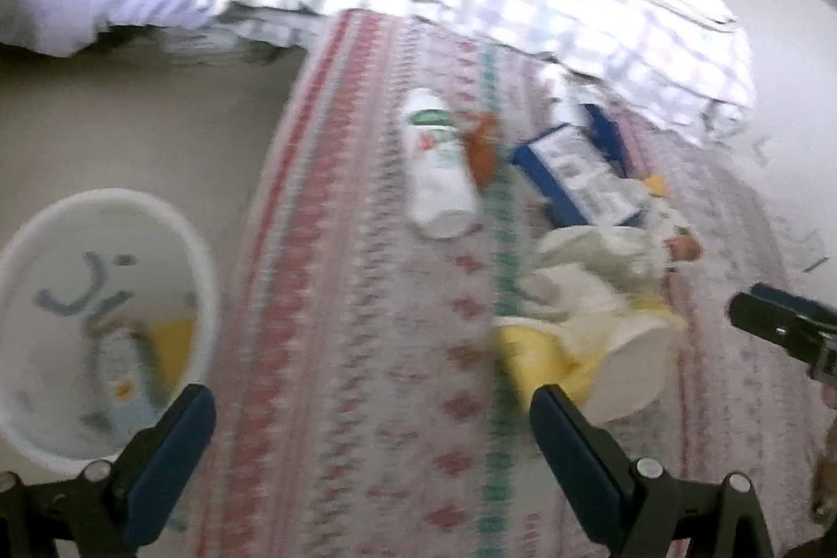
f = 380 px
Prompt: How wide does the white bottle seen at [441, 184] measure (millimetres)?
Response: 34 millimetres

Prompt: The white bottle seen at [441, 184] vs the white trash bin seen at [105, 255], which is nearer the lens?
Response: The white bottle

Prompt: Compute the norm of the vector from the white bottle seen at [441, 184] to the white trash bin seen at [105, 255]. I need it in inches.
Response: 10.3 inches

